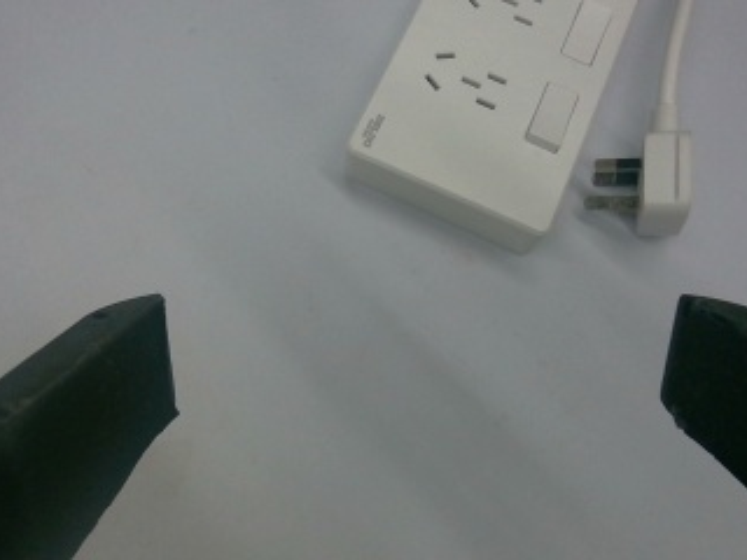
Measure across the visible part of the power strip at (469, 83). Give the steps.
Real span ≈ 8.2 cm
Endpoints: (396, 54), (586, 130)
Span in pixels = √((586 − 396)² + (130 − 54)²) = 205 px
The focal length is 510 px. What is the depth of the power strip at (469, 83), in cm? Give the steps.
Depth = focal length × real span / span in pixels = 510 × 8.2 / 205 = 20.4 cm
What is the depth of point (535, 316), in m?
0.21
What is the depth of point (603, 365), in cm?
20.3
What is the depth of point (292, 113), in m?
0.23
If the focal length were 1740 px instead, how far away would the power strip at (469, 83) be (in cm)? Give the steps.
Depth = focal length × real span / span in pixels = 1740 × 8.2 / 205 = 69.6 cm
